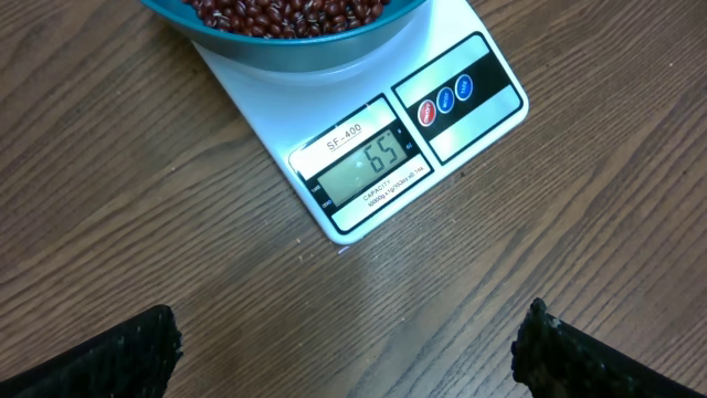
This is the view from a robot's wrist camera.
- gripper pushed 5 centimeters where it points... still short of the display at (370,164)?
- yes
